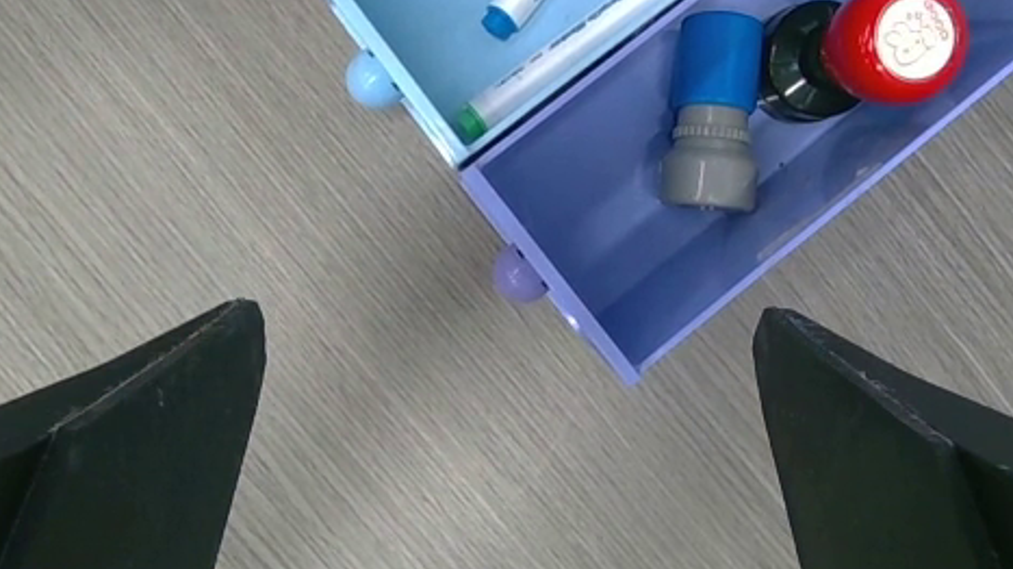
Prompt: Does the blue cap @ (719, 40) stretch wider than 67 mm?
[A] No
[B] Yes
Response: [A] No

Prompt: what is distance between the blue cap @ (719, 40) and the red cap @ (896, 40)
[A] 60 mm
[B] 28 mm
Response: [A] 60 mm

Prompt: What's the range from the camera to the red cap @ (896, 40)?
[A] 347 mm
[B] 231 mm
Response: [B] 231 mm

